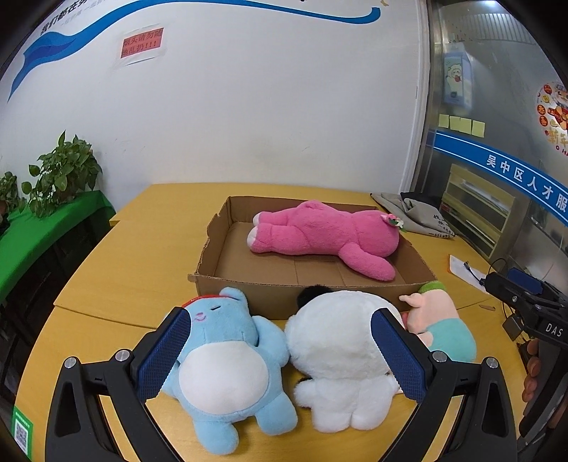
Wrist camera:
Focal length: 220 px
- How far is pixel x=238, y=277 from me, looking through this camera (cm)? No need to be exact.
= 43
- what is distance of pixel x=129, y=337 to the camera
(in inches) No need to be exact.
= 11
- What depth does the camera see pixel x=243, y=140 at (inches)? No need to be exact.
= 34
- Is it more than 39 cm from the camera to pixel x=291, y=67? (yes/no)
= yes
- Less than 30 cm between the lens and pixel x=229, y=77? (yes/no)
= no
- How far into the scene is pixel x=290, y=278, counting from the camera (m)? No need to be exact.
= 0.45
